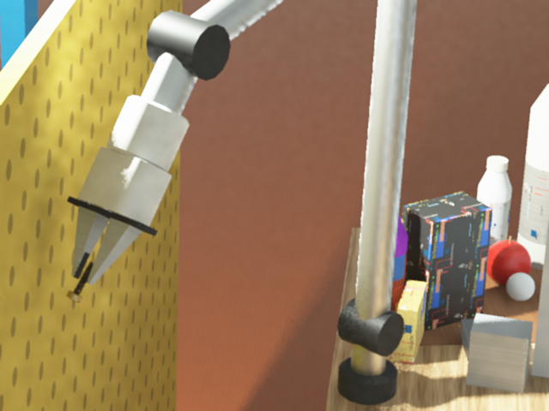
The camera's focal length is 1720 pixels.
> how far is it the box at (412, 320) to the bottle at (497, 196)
Somewhere around 0.37m.
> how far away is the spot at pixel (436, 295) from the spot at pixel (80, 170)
approx 0.65m
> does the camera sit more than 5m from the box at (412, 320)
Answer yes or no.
no
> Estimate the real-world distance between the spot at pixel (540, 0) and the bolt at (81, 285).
Close to 4.38m.
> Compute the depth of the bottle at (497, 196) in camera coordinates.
Roughly 2.52m from the viewpoint.
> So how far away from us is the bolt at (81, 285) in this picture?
The bolt at (81, 285) sits about 1.68m away.
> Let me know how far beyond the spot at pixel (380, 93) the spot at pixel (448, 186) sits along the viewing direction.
Around 2.34m, I think.
